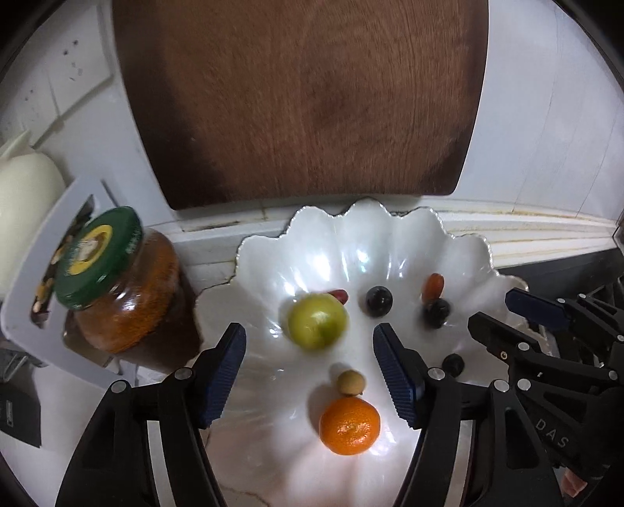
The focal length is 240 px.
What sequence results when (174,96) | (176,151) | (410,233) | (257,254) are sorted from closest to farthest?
1. (174,96)
2. (176,151)
3. (257,254)
4. (410,233)

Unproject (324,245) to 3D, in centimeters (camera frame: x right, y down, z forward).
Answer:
(1.5, -1.9, 22.9)

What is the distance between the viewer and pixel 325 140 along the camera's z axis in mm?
156

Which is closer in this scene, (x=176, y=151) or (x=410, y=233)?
(x=176, y=151)

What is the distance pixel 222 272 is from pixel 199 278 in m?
0.031

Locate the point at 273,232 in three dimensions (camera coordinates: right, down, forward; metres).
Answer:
(-0.036, -0.033, 0.245)

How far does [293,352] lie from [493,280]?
19.9 centimetres

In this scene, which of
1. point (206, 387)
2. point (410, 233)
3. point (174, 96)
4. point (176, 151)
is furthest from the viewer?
point (410, 233)

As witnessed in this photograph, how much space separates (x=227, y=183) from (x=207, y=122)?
0.055m

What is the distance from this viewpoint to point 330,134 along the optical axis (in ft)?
0.500

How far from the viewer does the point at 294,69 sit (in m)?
0.114

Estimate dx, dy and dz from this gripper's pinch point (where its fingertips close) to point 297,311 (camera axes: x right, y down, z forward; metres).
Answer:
(-0.008, 0.000, 0.047)

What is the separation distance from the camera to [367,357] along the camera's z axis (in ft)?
0.641

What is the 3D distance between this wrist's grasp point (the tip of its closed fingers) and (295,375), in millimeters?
84

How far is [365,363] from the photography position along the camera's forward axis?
0.193 meters

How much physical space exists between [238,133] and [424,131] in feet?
0.451

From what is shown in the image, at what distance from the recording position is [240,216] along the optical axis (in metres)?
0.251

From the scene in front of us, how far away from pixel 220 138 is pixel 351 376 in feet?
0.663

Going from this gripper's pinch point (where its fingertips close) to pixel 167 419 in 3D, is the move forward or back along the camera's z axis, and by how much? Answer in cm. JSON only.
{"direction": "back", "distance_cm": 8.3}

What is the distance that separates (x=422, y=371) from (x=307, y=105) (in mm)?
163

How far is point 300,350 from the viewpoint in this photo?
0.663ft

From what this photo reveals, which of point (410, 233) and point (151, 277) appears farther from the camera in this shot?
point (410, 233)

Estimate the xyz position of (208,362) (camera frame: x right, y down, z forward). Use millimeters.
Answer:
(-37, 36, 77)

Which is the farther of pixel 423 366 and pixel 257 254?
pixel 257 254

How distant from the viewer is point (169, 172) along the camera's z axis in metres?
0.164

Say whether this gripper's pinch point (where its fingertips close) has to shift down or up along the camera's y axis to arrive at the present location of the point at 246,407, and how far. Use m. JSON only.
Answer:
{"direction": "down", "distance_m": 0.074}

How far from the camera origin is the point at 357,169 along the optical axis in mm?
175
